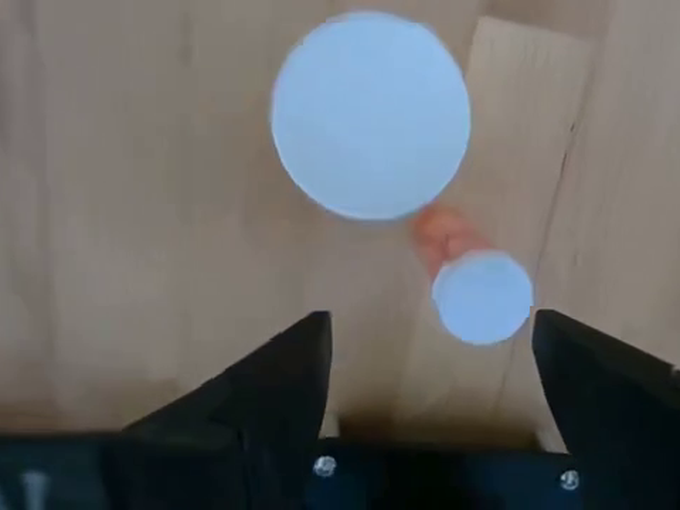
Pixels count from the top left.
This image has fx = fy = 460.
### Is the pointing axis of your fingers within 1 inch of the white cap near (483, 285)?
yes

